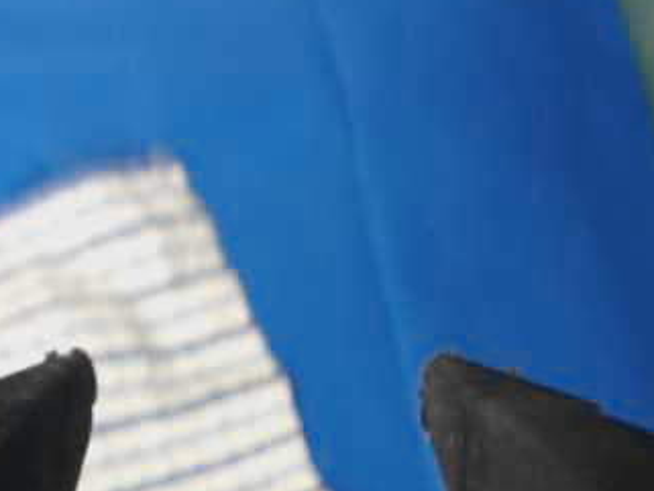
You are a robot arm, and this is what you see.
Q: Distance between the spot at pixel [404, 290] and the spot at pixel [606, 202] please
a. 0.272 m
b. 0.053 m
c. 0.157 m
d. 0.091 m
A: d. 0.091 m
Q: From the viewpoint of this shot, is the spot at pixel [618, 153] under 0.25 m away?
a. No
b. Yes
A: a. No
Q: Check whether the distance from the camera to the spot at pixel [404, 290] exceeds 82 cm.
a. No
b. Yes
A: a. No
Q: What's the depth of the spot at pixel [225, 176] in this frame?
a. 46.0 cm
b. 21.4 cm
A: a. 46.0 cm
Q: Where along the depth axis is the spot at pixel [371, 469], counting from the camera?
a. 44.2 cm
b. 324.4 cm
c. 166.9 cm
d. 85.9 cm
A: a. 44.2 cm
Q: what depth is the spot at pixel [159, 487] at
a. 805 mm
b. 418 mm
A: b. 418 mm
